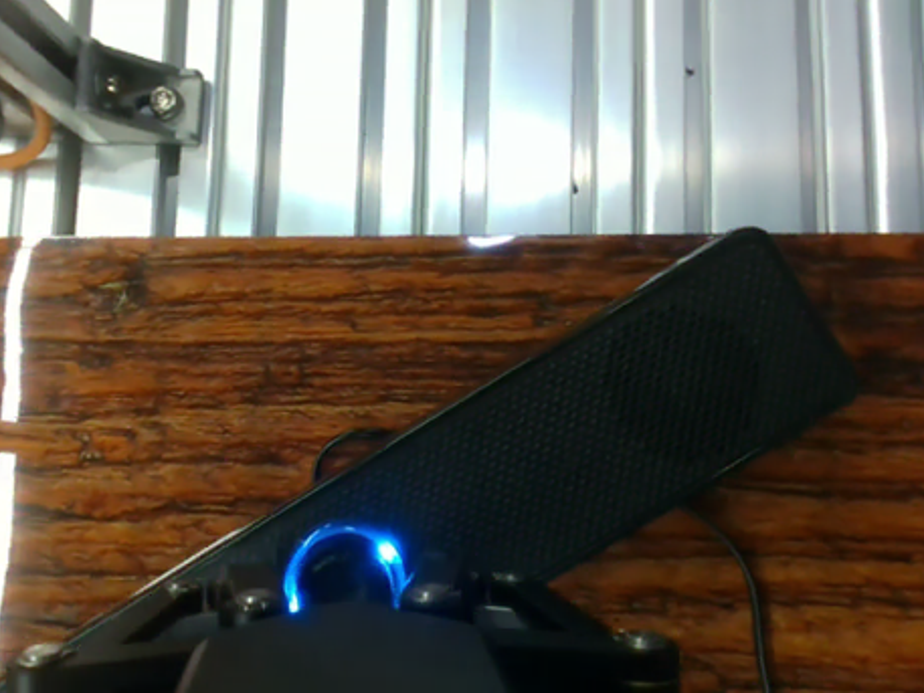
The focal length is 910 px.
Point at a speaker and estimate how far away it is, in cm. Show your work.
Position in the image: (702, 370)
Edges: (463, 401), (565, 568)
Size in pixels = √((565 - 463)² + (568 - 401)²) = 196 px
Actual size ≈ 5.6 cm
Depth = focal length × actual size / size in pixels = 910 × 5.6 / 196 = 26.0 cm
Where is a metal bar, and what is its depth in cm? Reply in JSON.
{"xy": [360, 219], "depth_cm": 34.8}
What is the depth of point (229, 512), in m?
0.336
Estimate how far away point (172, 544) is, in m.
0.336
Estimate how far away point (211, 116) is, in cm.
36.2
